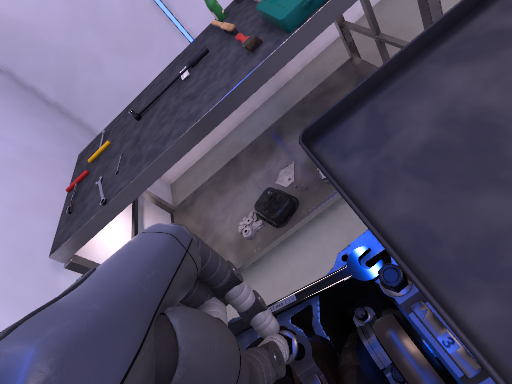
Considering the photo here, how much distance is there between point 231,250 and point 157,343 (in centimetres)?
152.0

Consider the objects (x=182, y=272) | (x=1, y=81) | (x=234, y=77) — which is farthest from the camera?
(x=1, y=81)

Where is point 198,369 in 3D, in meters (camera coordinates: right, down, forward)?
(-0.017, 0.053, 0.089)

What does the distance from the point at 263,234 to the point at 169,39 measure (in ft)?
4.59

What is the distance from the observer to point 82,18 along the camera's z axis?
1.71m

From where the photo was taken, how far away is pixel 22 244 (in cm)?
115.0

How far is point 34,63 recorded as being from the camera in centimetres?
176.9

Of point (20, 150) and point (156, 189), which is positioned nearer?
point (20, 150)

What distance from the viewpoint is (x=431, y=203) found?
0.553 feet

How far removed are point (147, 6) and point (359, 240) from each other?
80.00 inches

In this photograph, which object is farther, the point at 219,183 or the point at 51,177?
the point at 219,183

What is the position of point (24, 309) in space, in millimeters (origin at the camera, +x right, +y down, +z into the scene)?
(-790, 401, 1006)

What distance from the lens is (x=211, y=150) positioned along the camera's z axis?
246.5 cm

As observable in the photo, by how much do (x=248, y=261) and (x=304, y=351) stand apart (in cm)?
130.3

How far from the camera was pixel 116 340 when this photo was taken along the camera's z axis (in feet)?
0.24

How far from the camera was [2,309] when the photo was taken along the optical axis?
95.4 centimetres

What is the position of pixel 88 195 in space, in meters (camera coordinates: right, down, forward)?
(-0.700, 0.015, 1.232)

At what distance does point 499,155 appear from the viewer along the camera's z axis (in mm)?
161

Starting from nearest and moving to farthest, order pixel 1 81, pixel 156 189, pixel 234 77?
1. pixel 234 77
2. pixel 1 81
3. pixel 156 189

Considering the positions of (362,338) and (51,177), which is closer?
(362,338)

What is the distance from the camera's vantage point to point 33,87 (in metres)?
1.84

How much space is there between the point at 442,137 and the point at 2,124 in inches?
75.21

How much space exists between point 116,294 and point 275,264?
144.8 cm
